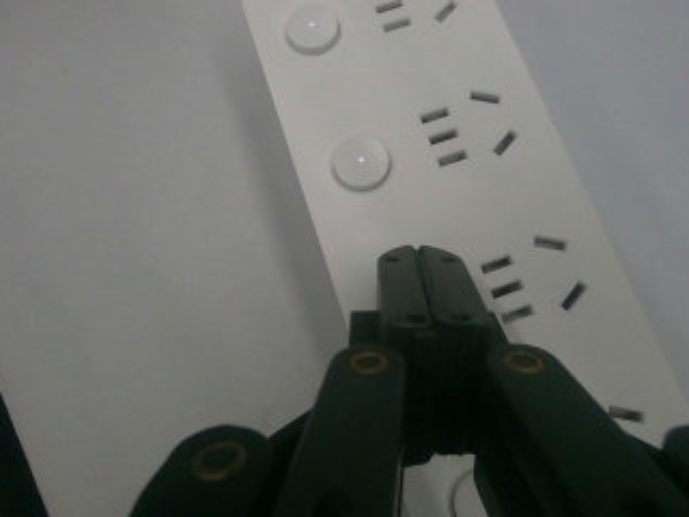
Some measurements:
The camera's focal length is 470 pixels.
The photo places the white power strip @ (425, 184) at a depth of 0.12 meters.
The spot at (472, 123) is at a depth of 0.12 meters.
For the spot at (485, 339) versus the spot at (677, 276), closer to the camera is the spot at (485, 339).
